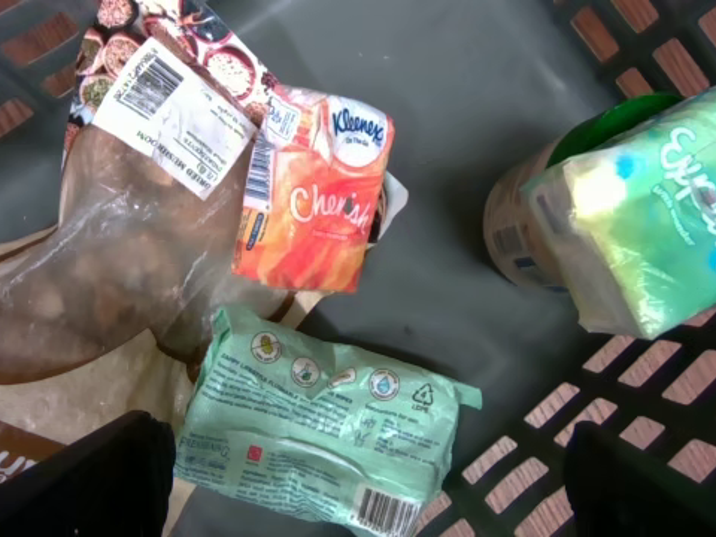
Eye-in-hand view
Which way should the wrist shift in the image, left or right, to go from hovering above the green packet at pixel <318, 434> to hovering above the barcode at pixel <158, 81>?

left

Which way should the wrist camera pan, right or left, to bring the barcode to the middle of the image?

left

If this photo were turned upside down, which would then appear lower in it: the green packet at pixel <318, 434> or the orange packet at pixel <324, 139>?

the orange packet

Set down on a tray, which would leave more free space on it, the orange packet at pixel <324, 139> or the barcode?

the barcode

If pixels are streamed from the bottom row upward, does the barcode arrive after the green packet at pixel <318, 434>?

yes

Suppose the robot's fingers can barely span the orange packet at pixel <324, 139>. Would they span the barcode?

yes

